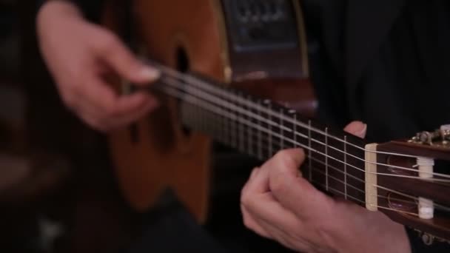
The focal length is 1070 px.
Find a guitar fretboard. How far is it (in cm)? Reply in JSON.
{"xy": [269, 132], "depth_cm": 89.2}
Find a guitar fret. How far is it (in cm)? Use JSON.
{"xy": [345, 165], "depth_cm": 78.6}
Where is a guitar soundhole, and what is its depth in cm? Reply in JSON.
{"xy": [183, 69], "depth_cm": 110.7}
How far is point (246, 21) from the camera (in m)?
0.99
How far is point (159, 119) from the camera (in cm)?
116.2
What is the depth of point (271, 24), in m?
0.98
